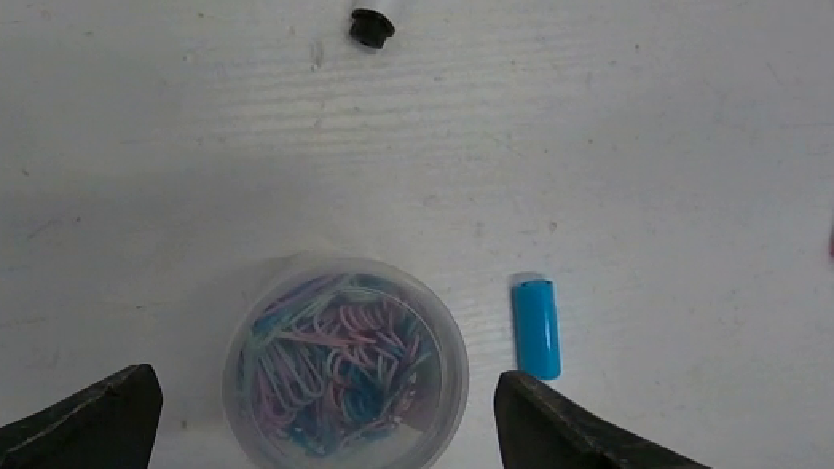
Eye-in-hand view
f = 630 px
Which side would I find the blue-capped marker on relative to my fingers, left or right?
Right.
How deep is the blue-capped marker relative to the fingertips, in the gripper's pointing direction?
Roughly 1.5 inches.
